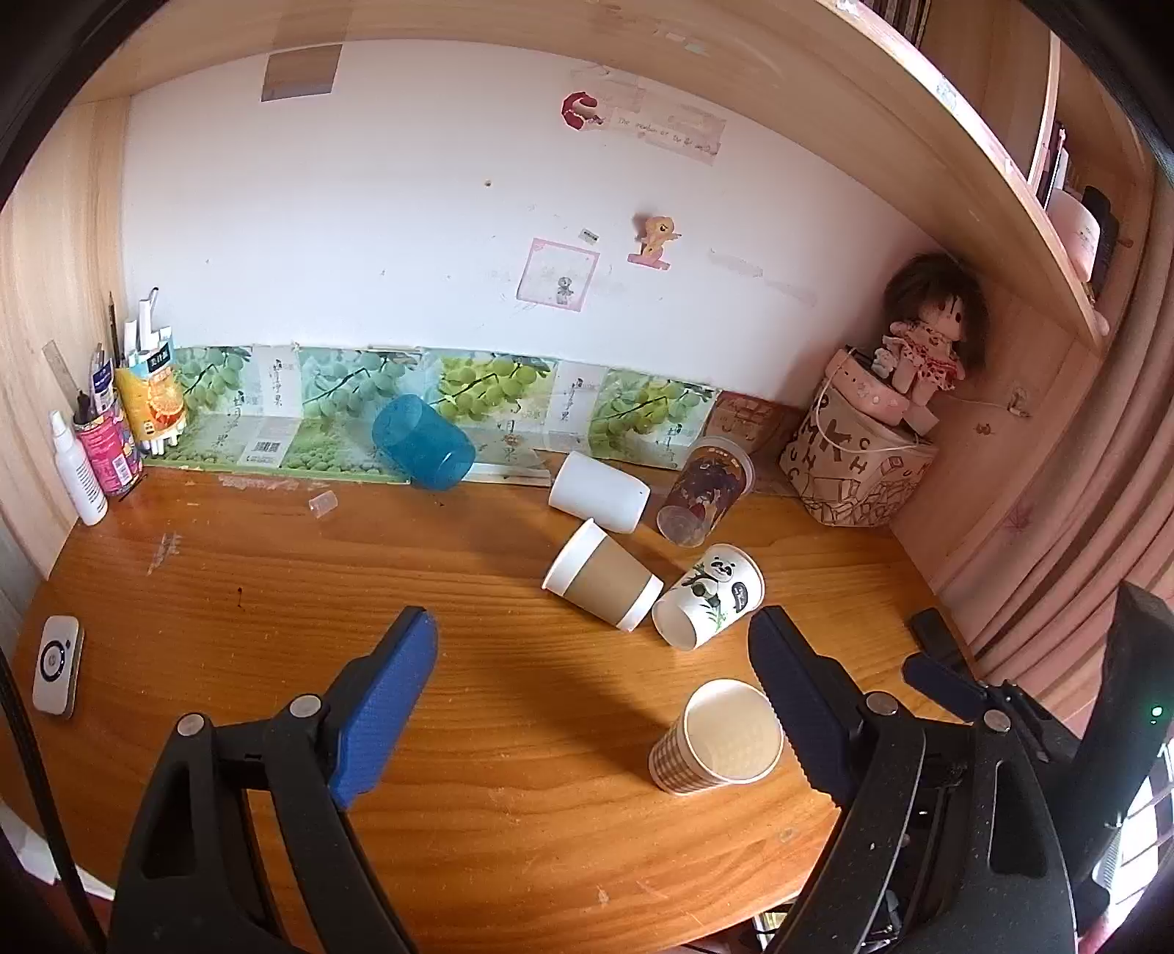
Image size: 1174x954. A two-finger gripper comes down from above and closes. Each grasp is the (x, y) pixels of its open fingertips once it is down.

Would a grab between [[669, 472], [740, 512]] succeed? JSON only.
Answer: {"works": true}

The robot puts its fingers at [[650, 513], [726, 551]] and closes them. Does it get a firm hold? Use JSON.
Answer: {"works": false, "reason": "off_balance"}

